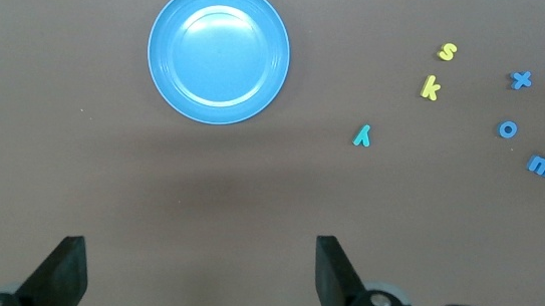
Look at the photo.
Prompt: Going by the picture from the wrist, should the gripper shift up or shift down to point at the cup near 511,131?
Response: I can't find the cup in this picture.

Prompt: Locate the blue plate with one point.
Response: 173,88

